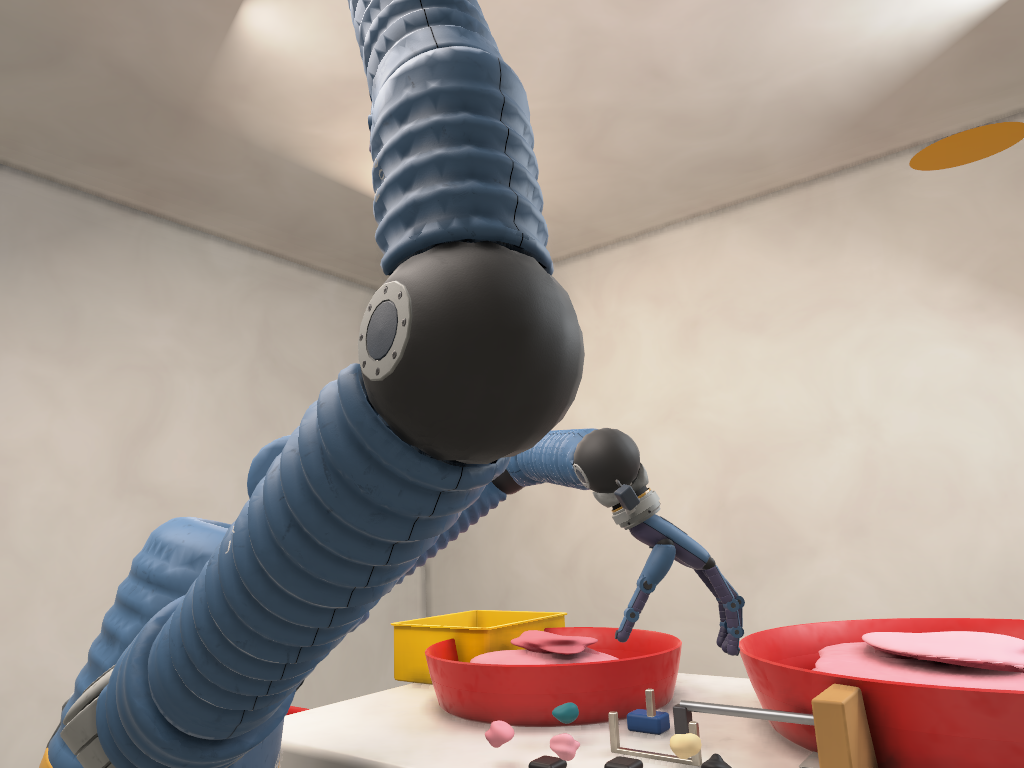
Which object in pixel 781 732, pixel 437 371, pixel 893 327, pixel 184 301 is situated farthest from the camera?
pixel 184 301

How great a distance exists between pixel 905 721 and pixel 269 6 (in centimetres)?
200.3

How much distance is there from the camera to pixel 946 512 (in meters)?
2.348

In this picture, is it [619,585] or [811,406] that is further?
[619,585]

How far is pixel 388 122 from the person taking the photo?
386mm

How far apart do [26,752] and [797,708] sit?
93.71 inches

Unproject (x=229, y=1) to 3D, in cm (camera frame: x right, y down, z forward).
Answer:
(-71.1, -96.3, 176.5)

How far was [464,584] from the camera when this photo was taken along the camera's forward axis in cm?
355.3

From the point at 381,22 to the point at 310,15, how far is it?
163.5 cm

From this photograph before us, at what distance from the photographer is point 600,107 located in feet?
7.429

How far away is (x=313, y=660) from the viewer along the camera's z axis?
1.604 feet

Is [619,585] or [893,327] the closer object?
[893,327]

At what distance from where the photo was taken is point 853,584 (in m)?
2.484

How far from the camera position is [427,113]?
376mm

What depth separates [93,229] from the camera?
2.651 m

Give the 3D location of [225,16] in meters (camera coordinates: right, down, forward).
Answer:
(-0.741, -0.951, 1.814)

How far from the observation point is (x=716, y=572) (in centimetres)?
87.2

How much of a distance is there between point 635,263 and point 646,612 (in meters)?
1.540

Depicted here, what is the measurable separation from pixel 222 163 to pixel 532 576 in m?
2.192

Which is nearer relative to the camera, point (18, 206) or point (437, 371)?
point (437, 371)

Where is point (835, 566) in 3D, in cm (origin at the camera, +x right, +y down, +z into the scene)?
(116.7, 65.8, 252.8)

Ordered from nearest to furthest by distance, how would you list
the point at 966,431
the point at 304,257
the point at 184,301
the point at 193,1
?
1. the point at 193,1
2. the point at 966,431
3. the point at 184,301
4. the point at 304,257

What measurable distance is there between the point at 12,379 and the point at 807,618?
2.900 m
